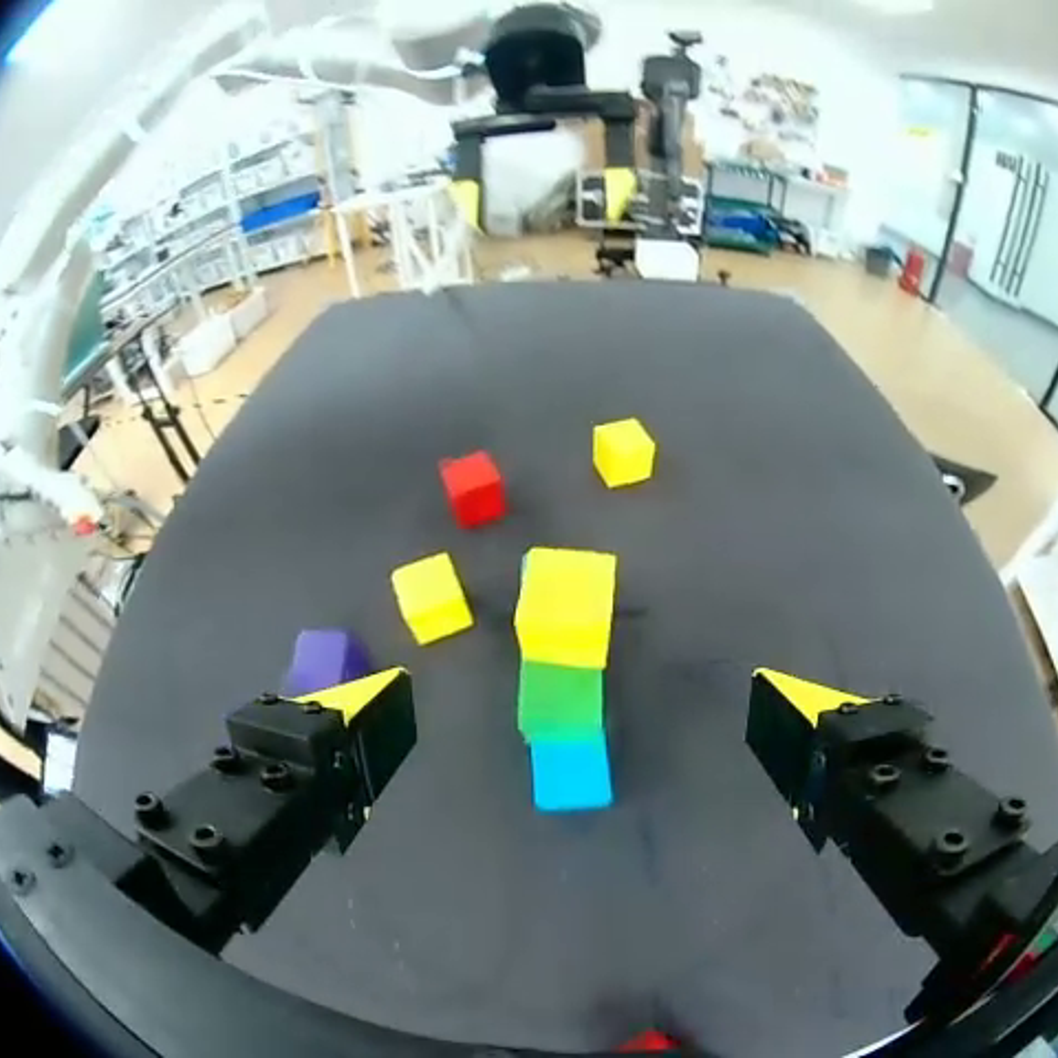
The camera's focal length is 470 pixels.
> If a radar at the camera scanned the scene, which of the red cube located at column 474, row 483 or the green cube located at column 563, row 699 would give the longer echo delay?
The red cube
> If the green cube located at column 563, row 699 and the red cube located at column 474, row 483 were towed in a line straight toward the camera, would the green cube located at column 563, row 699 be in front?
Yes
